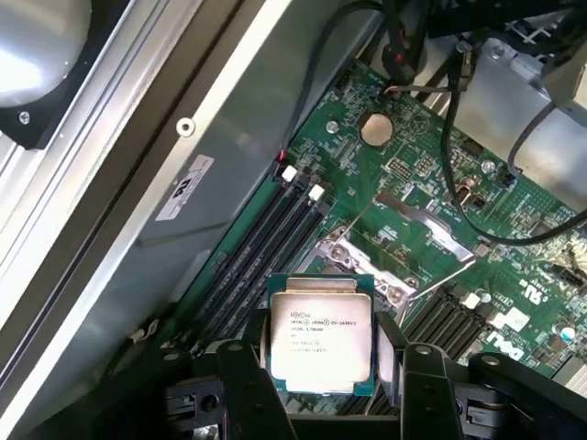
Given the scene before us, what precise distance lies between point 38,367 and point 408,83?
0.208 meters

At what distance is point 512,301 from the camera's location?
230 mm

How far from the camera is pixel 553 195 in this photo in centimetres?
23.3

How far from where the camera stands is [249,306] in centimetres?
25.1

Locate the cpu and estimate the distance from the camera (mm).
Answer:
[321,332], 140 mm

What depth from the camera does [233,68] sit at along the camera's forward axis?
9.0 cm

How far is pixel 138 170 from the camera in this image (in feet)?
0.310

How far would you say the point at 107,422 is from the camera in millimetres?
76

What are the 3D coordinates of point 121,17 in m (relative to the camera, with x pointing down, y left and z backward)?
(-0.156, 0.129, -0.269)

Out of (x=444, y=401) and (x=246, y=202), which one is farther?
(x=246, y=202)

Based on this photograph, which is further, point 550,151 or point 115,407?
point 550,151

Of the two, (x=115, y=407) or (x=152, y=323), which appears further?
(x=152, y=323)

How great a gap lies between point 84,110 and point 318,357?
0.874 feet

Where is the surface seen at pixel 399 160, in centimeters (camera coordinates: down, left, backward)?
(-4.1, -6.9, -23.2)

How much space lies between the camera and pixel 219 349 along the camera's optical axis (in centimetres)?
10.7

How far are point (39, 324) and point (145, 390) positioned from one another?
40mm

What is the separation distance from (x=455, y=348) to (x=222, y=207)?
174 millimetres

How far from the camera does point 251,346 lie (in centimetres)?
11.1
